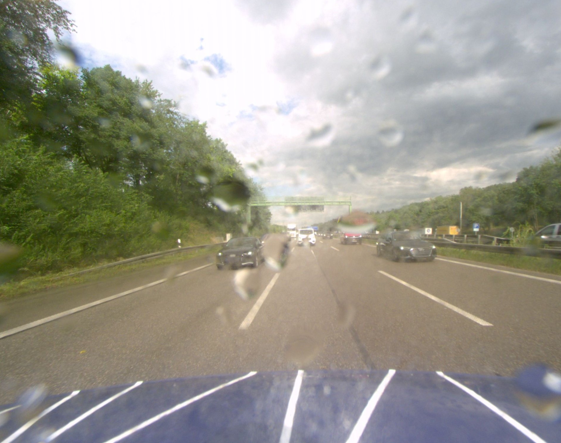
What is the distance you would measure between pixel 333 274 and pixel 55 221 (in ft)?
41.0

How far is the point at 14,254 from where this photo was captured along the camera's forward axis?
1080 centimetres

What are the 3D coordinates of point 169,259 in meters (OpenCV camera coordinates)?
(-6.79, 2.41, 17.23)

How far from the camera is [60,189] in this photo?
14.8 metres

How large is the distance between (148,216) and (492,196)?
8267cm

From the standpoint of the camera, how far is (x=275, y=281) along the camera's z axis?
30.2ft

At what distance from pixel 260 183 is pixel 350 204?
97.8 feet

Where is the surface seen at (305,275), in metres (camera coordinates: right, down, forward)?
(0.97, 2.08, 10.19)

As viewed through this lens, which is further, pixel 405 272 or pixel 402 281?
pixel 405 272

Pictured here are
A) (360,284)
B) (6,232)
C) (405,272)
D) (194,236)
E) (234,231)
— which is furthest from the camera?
(234,231)

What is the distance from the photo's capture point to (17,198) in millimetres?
11624

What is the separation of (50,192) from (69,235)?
2423 millimetres

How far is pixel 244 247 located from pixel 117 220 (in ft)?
27.3

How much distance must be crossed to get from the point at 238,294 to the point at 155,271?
25.0 feet

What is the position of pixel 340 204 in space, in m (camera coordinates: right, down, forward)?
(12.24, -3.28, 53.44)

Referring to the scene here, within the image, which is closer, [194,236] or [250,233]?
[194,236]

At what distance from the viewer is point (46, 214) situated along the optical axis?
1306 cm

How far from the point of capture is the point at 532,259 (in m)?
8.70

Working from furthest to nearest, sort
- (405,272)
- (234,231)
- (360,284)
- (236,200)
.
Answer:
(234,231), (236,200), (405,272), (360,284)

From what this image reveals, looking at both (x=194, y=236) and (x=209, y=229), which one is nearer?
(x=194, y=236)

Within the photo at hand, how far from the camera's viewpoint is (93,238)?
15.1 m

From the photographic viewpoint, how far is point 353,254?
18129mm

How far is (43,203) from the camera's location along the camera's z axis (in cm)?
1326
